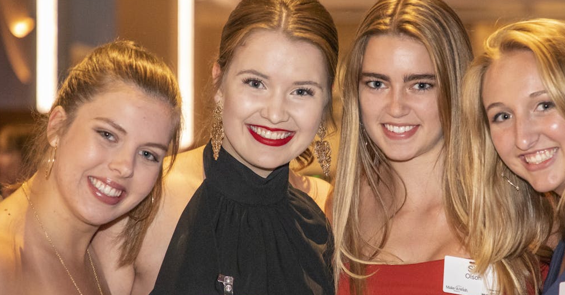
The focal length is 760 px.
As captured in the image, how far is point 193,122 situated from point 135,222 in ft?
22.3

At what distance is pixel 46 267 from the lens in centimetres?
193

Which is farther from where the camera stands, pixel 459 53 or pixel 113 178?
pixel 459 53

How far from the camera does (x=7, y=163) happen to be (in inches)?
203

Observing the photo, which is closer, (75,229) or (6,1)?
(75,229)

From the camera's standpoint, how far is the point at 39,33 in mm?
6686

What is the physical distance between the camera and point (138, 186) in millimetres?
2014

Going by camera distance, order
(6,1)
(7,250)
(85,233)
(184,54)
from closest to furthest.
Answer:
(7,250)
(85,233)
(6,1)
(184,54)

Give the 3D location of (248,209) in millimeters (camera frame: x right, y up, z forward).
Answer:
(-107, -196, 2416)

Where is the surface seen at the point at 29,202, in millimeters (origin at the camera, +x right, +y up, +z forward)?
(-650, -142, 1985)

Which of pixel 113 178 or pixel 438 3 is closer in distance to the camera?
pixel 113 178

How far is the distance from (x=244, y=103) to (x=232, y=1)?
27.0ft

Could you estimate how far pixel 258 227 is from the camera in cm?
239

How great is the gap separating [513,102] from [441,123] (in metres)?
0.39

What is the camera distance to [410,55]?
233 centimetres

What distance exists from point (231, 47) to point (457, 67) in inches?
27.7

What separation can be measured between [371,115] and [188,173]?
0.60 meters

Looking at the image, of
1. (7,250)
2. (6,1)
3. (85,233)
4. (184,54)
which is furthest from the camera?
(184,54)

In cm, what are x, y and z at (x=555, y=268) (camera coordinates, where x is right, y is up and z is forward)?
(76, -34, 208)

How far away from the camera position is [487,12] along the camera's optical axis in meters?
11.9

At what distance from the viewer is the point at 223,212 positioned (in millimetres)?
2371

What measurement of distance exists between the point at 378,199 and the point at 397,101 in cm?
42

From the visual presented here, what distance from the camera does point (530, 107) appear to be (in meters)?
2.00
